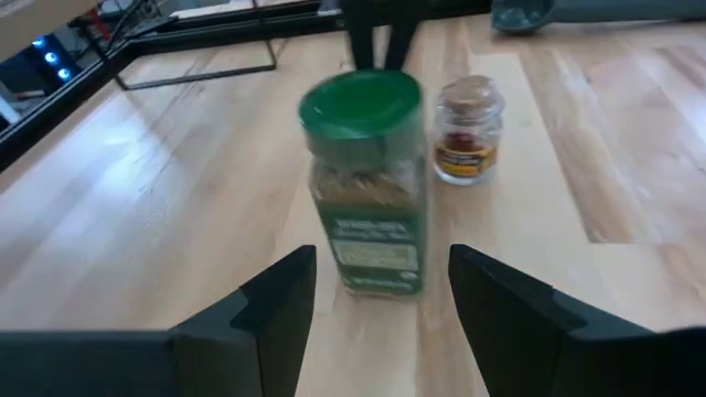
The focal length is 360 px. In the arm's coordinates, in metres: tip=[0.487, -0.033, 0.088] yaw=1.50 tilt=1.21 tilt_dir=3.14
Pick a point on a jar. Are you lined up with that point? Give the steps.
Jar: pixel (364, 181)
Going straight down, the gripper lands at: (408, 374)
Error right in the image ≈ -0.005 m
Error up in the image ≈ 0.025 m
Image right, in the arm's axes = (cos(yaw), sin(yaw)) = (cos(1.50), sin(1.50)) = (0.071, 0.997)
Image up, in the arm's axes = (-sin(yaw), cos(yaw)) = (-0.997, 0.071)
Move = error right × image right + error up × image up = -0.005 × (0.071, 0.997) + 0.025 × (-0.997, 0.071) = (-0.025, -0.003) m
Goal = tip + move = (0.487, -0.033) + (-0.025, -0.003) = (0.462, -0.036) m
Length of the move = √((-0.025)² + (-0.003)²) = 0.025 m
Lined up (within 0.02 m)? 0.025 ≥ 0.02, so no
